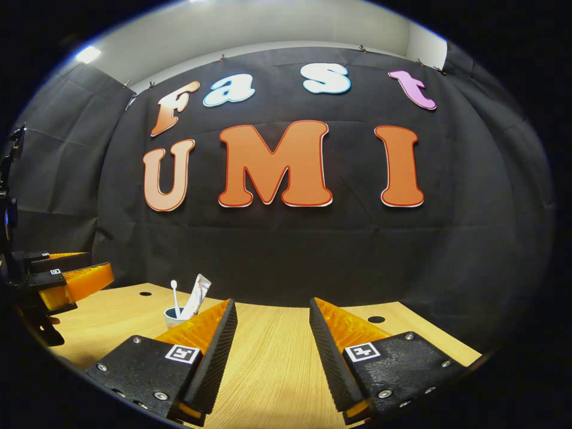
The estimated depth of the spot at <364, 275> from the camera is 21 in.
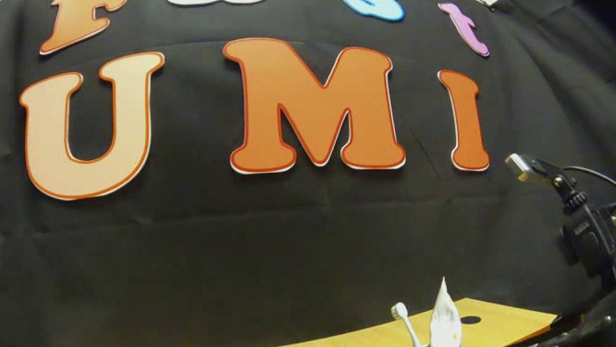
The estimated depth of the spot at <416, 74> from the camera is 28 in.
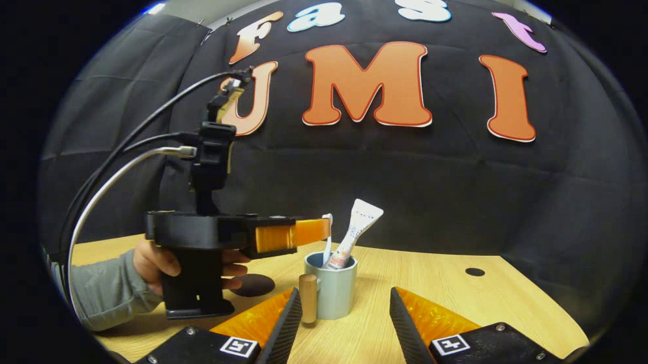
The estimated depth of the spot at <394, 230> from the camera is 21 in.
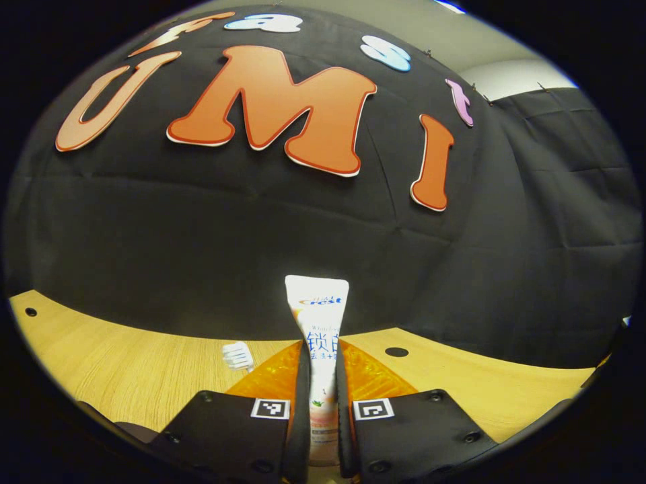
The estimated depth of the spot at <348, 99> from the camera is 15 in.
